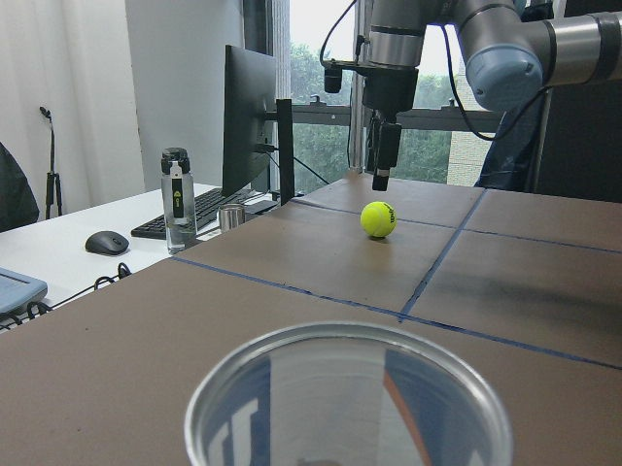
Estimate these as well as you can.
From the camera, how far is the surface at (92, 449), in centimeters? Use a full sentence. From the viewpoint of this photo, the surface at (92, 449) is 36.7 centimeters away.
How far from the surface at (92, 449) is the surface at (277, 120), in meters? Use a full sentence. The actual distance between the surface at (277, 120) and the surface at (92, 449) is close to 0.981 meters.
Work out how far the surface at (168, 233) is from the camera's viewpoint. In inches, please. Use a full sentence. The distance from the camera to the surface at (168, 233) is 40.5 inches.
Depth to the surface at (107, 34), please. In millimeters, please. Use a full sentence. The distance between the lens and the surface at (107, 34) is 2181 millimeters.
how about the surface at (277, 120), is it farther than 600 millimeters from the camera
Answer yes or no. yes
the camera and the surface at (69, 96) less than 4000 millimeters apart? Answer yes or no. yes
